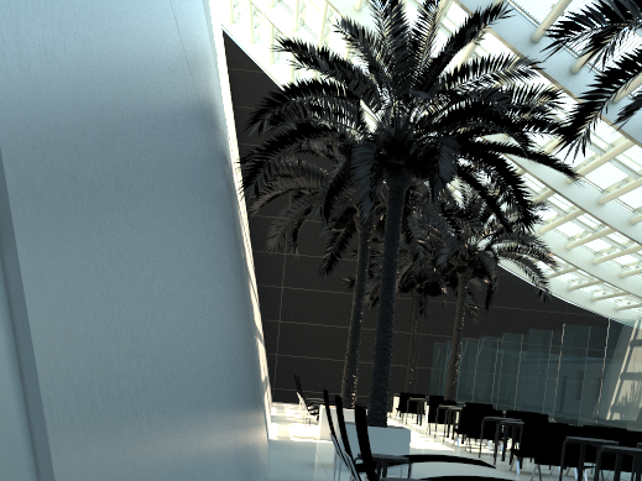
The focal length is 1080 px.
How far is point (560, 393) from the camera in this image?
20.8m

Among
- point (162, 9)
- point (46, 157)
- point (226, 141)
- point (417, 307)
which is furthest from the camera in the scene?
point (417, 307)

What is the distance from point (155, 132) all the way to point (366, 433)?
152 inches

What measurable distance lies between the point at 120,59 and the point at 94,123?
0.75 metres

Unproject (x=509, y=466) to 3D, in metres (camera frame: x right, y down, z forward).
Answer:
(3.26, 3.82, 18.32)

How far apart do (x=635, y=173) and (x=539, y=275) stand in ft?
15.7

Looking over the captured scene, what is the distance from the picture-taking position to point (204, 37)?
12.7m

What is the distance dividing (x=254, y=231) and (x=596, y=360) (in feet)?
71.7

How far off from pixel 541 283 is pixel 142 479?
2803 cm

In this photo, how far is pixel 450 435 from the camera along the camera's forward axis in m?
26.9

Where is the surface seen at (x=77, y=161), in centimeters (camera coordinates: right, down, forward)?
(-41, -13, 191)

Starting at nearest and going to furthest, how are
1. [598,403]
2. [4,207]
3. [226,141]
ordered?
[4,207] < [226,141] < [598,403]

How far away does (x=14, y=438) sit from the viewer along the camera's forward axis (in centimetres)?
121

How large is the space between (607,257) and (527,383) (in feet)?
33.5

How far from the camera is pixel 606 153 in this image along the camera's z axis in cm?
2501

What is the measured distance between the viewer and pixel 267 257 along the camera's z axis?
4051 cm

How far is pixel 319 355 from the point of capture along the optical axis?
40189 mm

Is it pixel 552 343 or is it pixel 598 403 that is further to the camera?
pixel 552 343

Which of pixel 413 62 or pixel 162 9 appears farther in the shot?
pixel 413 62

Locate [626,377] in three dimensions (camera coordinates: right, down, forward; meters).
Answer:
(5.09, 2.25, 18.05)

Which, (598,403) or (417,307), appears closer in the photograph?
(598,403)

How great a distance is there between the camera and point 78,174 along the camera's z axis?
1.90 meters

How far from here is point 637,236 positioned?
28.2m
